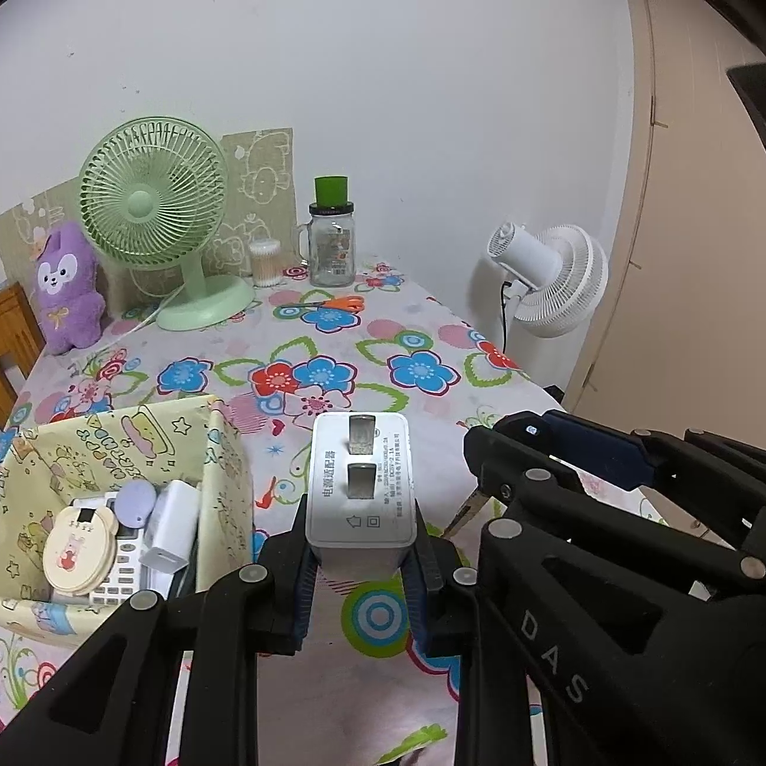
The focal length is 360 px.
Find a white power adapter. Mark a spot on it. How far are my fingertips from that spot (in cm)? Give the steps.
Where the fingertips would meet: at (353, 506), depth ≈ 13.1 cm
White power adapter: at (359, 506), depth ≈ 8.6 cm
Ahead = object depth − fingertip depth = 8.6 − 13.1 = -4.5 cm
Right of the fingertips ≈ 0.1 cm
Down from the fingertips ≈ -1.2 cm
Straight-line distance = √(ahead² + right² + down²) = √((-4.5)² + 0.1² + (-1.2)²) = 4.7 cm
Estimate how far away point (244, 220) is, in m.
0.584
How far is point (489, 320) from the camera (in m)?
0.978
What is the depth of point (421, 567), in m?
0.082
